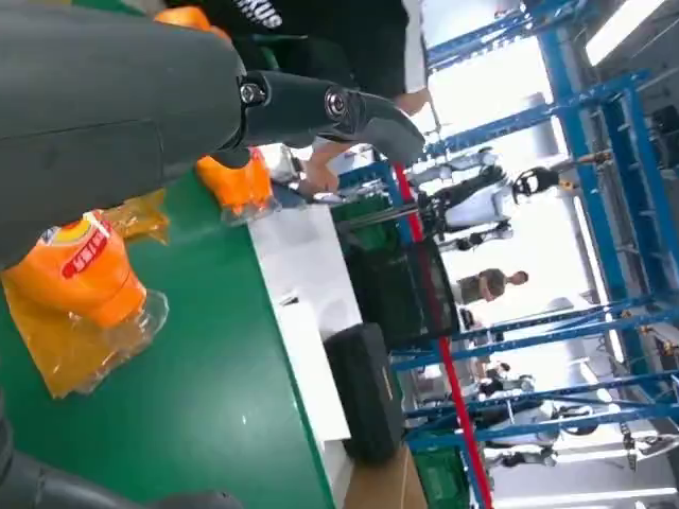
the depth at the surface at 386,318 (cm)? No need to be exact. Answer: ~186 centimeters
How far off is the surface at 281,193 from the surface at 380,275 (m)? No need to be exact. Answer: ~1.10 meters
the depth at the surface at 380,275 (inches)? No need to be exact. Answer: ~74 inches
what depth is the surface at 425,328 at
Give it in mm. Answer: ~1839 millimeters
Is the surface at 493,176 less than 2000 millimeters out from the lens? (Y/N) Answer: N
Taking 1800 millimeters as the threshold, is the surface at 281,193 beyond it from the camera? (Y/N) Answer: N
